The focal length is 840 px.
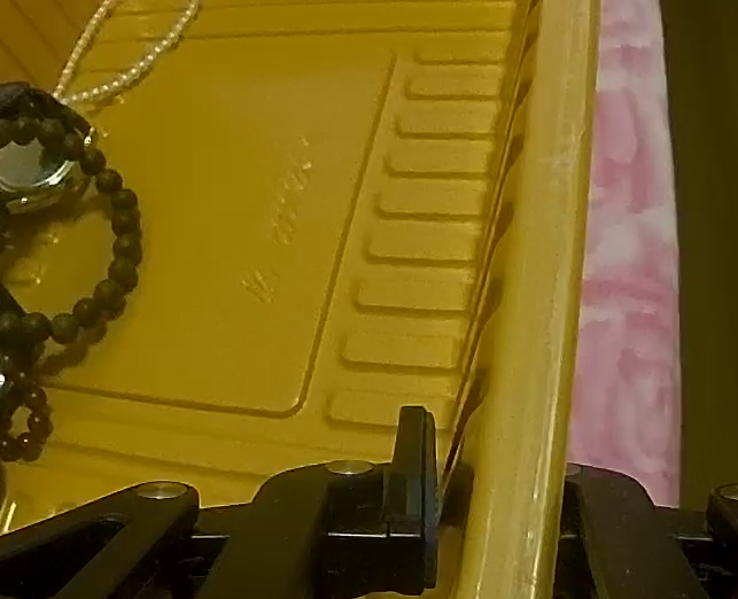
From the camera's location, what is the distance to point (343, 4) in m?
0.270

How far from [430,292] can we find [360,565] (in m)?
0.119

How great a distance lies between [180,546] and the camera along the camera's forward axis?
0.082 metres

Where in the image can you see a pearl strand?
[141,29]

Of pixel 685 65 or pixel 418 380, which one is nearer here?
pixel 418 380

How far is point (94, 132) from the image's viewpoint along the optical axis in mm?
236

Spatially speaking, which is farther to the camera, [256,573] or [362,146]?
[362,146]

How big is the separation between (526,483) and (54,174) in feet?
0.568

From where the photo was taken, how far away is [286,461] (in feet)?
0.615

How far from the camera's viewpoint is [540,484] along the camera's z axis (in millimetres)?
100

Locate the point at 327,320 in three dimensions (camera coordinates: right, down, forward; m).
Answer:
(-0.010, 0.005, 0.205)

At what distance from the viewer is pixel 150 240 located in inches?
9.04

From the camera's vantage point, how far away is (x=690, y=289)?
110.8 cm

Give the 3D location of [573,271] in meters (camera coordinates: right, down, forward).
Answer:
(0.030, -0.004, 0.126)

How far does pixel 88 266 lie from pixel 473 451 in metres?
0.150

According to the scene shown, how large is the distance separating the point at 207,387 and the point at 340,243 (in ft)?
0.162

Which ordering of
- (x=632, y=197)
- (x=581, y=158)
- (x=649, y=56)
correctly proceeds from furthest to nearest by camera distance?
(x=649, y=56)
(x=632, y=197)
(x=581, y=158)

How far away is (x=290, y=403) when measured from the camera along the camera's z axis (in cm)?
19.5

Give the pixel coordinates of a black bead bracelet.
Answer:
[113,258]
